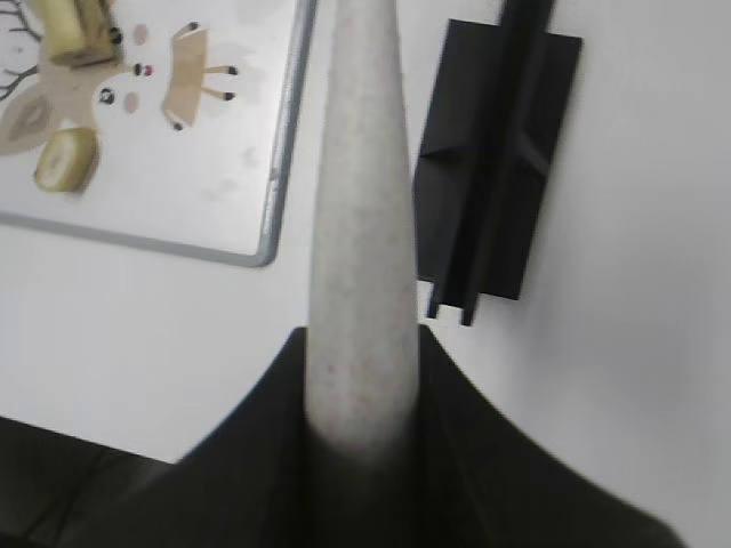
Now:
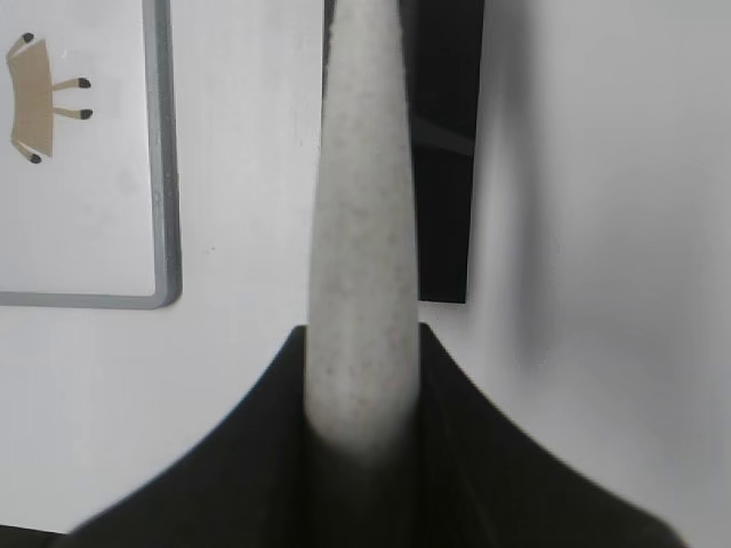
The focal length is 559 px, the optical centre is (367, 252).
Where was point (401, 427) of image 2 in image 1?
on the gripper
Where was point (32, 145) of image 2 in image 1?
[178, 115]
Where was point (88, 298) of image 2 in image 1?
[199, 249]
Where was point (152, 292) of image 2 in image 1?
[254, 253]
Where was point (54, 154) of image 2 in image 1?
[194, 126]
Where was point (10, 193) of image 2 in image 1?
[151, 151]
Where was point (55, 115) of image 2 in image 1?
[202, 94]
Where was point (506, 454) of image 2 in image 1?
on the gripper
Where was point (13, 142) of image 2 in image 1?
[162, 110]
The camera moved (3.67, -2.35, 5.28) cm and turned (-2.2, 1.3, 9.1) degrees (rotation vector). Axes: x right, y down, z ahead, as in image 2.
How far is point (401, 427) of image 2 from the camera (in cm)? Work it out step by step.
In image 1: it moves with the camera, so can't triangulate
Depth ≈ 8.2 cm
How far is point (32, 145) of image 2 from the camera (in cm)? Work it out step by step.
In image 1: (178, 115)
Lens distortion: small
Corrected for the turn = (178, 115) rotated by (2.2, -1.3, -9.1) degrees = (141, 124)
Parallax in x = 141 − 32 = 109 px
Pixels from centre = 141 − 367 = -226 px
Depth = (focal length × move right − pixels from centre × move ahead) / parallax = (559 × 3.67 − (-226) × 5.28) / 109 = (2051.53 − (-1193.28)) / 109 = 3244.81 / 109 = 29.8 cm
